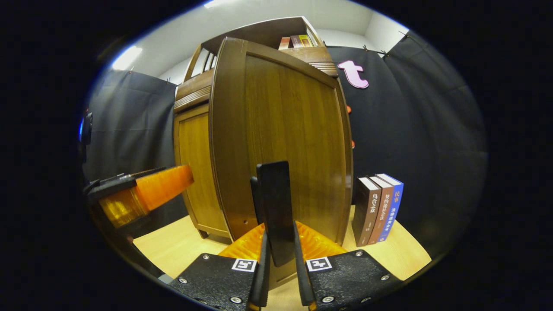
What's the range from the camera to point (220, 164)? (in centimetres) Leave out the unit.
12.6
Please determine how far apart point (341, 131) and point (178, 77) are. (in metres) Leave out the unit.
1.788
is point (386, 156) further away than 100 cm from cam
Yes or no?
no
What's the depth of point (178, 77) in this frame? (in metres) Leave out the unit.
1.000
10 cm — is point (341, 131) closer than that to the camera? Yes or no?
no
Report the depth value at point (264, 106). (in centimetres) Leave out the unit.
15.8
